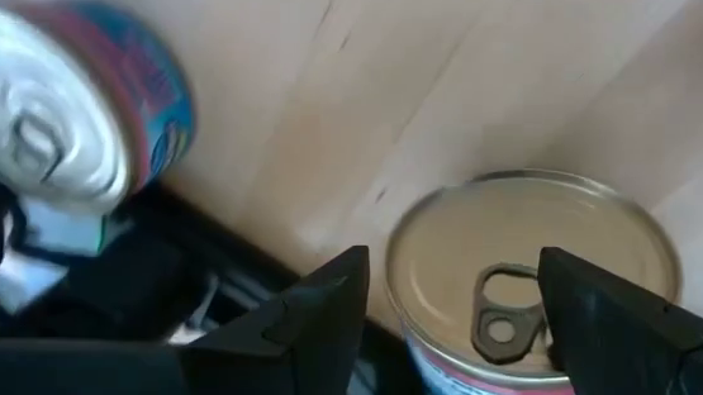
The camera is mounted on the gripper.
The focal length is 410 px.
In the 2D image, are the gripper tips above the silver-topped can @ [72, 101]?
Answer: No.
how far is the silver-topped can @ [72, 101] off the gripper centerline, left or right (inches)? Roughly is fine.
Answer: The horizontal offset in the image from the tool tip to the silver-topped can @ [72, 101] is 5in left.
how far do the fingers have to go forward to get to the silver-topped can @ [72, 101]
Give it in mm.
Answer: Along where the gripper points, the separation between its tips and the silver-topped can @ [72, 101] is 50mm.
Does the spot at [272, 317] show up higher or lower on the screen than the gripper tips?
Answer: In the picture, the spot at [272, 317] appears lower than the gripper tips.
